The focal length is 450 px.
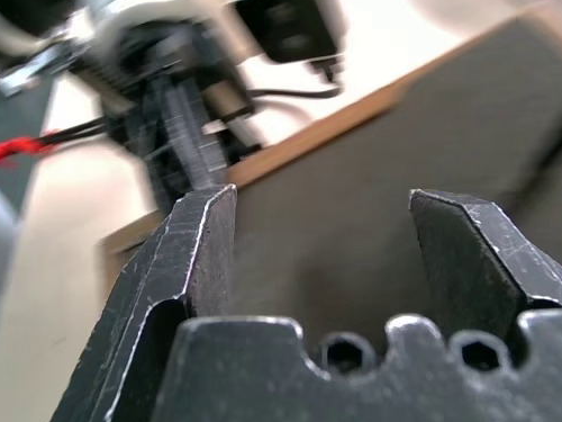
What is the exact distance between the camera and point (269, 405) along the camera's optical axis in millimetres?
51

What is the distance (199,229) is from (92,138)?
1.051 feet

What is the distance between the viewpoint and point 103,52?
0.165m

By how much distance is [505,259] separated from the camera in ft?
0.222

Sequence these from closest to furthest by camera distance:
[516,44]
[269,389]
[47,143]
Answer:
[269,389], [516,44], [47,143]

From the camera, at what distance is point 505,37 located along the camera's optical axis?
0.146 metres

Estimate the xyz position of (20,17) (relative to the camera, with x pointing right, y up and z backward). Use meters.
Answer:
(-0.137, 0.102, -0.231)

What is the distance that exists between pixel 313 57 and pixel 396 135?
0.061m

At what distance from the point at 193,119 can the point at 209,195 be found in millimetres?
69

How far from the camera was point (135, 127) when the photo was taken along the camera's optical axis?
0.167 meters

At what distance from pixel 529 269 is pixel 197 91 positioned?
13.2cm

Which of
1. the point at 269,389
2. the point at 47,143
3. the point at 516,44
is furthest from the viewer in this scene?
the point at 47,143

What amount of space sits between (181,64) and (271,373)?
13.3 centimetres

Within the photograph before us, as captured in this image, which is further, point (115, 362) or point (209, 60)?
point (209, 60)

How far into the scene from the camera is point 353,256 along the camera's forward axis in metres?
0.141

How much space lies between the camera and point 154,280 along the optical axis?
2.59 inches

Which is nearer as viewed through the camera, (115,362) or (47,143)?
(115,362)

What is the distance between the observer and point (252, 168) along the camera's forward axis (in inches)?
6.72

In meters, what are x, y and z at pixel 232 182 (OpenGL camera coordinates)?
(-0.019, 0.011, -0.172)

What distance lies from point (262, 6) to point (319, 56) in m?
0.036

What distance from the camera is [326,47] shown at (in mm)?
185

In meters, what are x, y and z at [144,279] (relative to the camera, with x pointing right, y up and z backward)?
(-0.020, -0.010, -0.067)
